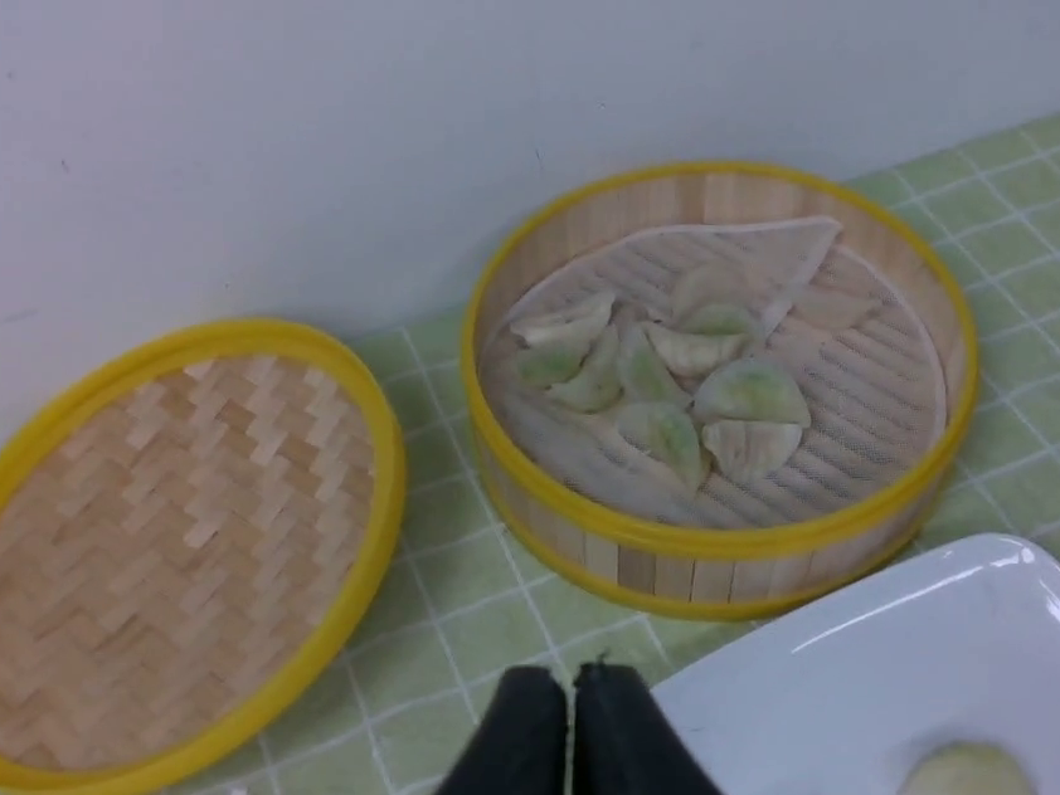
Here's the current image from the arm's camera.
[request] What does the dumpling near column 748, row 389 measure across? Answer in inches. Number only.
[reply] 1.3
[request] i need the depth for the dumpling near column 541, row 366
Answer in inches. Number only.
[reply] 23.2
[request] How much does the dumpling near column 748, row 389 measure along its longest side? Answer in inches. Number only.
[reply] 2.0
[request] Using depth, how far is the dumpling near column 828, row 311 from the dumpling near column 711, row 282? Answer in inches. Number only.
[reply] 2.6
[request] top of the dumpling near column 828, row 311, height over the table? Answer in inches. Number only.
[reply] 1.5
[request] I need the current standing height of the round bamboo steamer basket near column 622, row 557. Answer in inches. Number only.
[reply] 2.7
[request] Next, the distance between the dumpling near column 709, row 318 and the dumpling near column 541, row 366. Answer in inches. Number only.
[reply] 3.9
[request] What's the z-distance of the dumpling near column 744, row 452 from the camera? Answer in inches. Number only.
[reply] 22.1
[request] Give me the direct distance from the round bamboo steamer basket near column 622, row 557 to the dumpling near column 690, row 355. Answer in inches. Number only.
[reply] 5.0
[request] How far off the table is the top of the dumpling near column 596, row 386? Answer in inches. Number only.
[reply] 2.0
